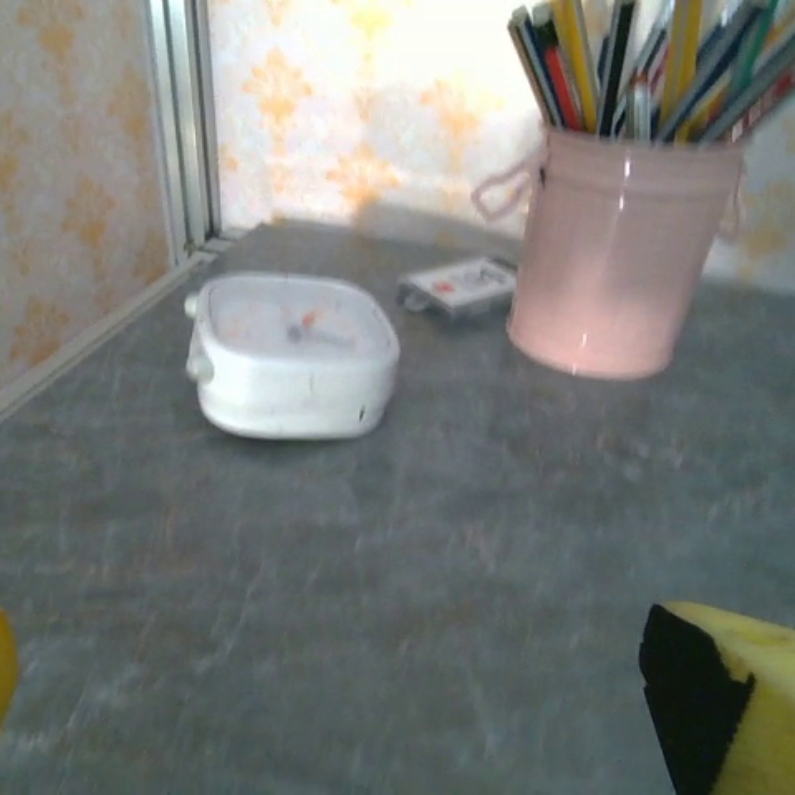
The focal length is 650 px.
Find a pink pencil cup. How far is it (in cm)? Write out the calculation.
Location: (625, 214)
Opposite edges: (590, 375), (611, 140)
Span in pixels = √((611 - 590)² + (375 - 140)²) = 236 px
True span ≈ 11.6 cm
Depth = focal length × true span / span in pixels = 650 × 11.6 / 236 = 31.9 cm
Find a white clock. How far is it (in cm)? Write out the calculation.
Location: (293, 355)
Opposite edges: (189, 355), (398, 355)
Span in pixels = 398 - 189 = 209 px
True span ≈ 8.9 cm
Depth = focal length × true span / span in pixels = 650 × 8.9 / 209 = 27.7 cm
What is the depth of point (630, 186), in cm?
28.6
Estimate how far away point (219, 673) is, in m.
0.198
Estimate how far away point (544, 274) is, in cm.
33.5
